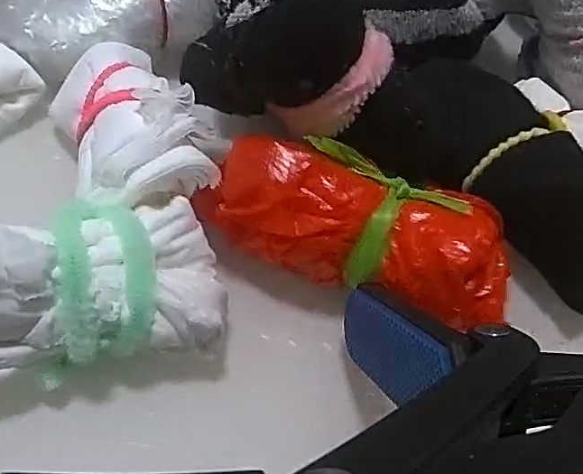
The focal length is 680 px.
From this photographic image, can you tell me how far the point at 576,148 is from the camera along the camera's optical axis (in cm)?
17.8

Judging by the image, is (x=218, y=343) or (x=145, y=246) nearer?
(x=145, y=246)

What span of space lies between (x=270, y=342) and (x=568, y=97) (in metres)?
0.126

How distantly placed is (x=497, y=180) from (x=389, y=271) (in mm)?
45

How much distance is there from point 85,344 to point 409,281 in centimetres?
7.1

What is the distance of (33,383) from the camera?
14.8 centimetres

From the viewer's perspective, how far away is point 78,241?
136 mm

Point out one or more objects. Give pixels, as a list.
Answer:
- green tie (81, 287)

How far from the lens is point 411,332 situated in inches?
4.80

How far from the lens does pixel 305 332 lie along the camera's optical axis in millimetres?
167

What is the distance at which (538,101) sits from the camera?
200 millimetres

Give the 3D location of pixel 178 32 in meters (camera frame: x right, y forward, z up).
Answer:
(-0.035, 0.207, 0.065)

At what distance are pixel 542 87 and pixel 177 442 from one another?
0.506 feet

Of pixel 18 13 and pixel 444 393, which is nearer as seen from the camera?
pixel 444 393

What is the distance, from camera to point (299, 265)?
0.159 meters

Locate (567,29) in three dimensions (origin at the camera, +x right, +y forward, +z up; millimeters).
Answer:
(90, 194, 60)

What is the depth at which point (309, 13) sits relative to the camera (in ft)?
0.484

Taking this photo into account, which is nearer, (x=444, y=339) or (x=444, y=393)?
(x=444, y=393)
